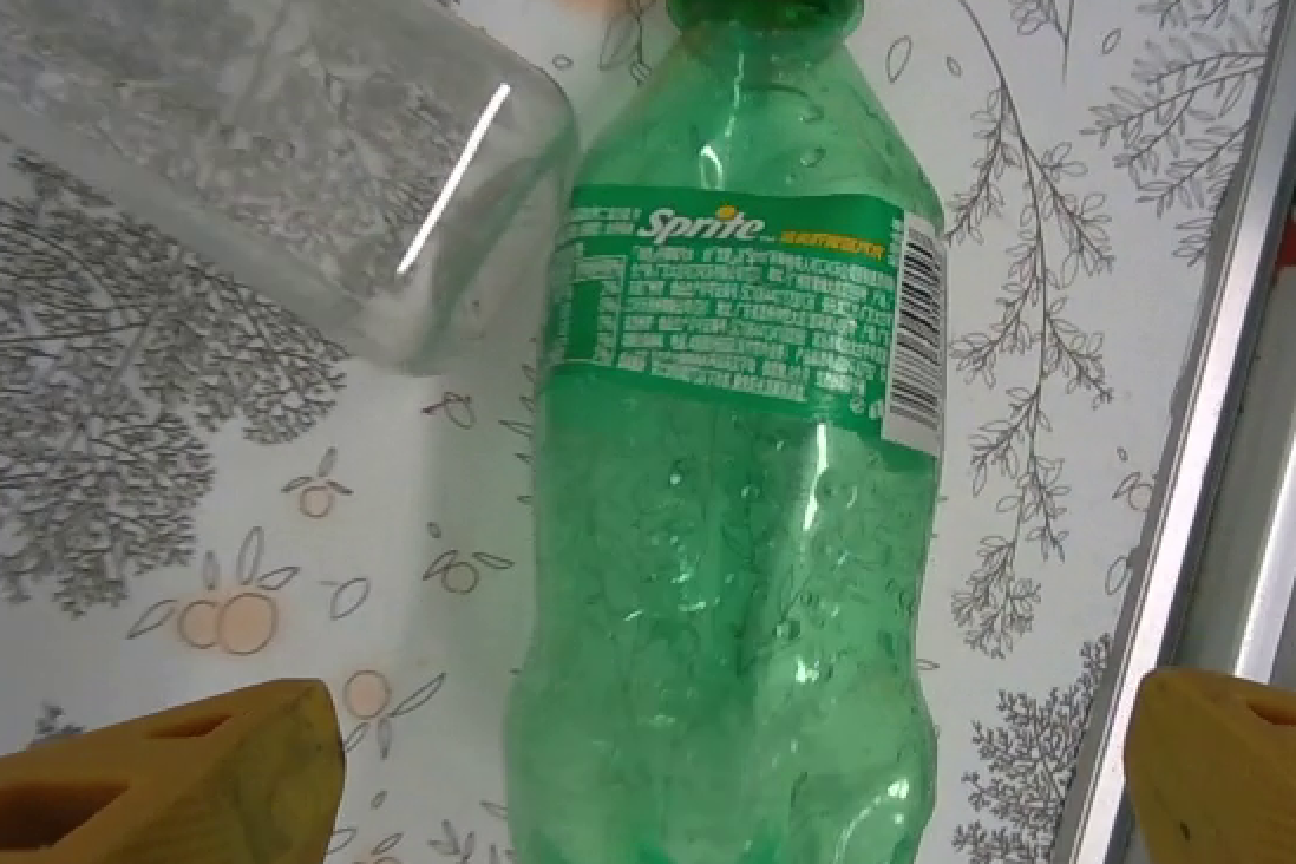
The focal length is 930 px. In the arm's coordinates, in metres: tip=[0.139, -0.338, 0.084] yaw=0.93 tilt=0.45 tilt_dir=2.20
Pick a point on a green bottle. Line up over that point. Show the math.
Green bottle: pixel (721, 747)
Spot straight below the gripper: (707, 651)
Error right in the image ≈ 0.001 m
Error up in the image ≈ -0.012 m
Image right, in the arm's axes = (cos(yaw), sin(yaw)) = (cos(0.93), sin(0.93)) = (0.598, 0.802)
Image up, in the arm's axes = (-sin(yaw), cos(yaw)) = (-0.802, 0.598)
Move = error right * image right + error up * image up = 0.001 * (0.598, 0.802) + (-0.012) * (-0.802, 0.598) = (0.010, -0.006) m
New position = tip + move = (0.139, -0.338) + (0.010, -0.006) = (0.149, -0.344) m
Length of the move = sqrt(0.010^2 + (-0.006)^2) = 0.012 m
Already lined up (within 0.02 m)? 0.012 < 0.02, so yes
